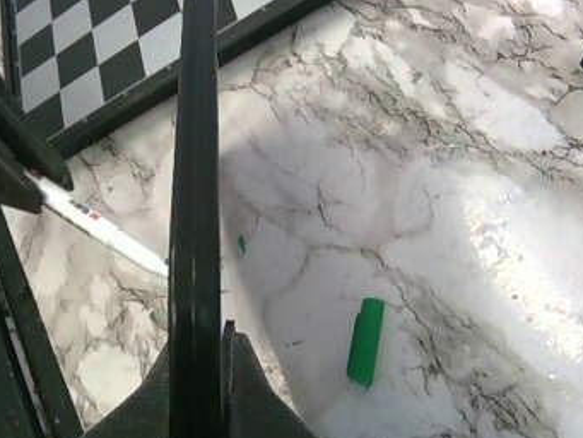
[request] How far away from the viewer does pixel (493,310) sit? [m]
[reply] 0.310 meters
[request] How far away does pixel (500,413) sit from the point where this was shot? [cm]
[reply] 29.2 centimeters
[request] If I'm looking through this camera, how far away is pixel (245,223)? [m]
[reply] 0.387 meters
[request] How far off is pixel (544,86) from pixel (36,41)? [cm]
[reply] 36.6 centimeters
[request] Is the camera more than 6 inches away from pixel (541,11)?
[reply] yep
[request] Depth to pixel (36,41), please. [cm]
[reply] 50.8 centimeters
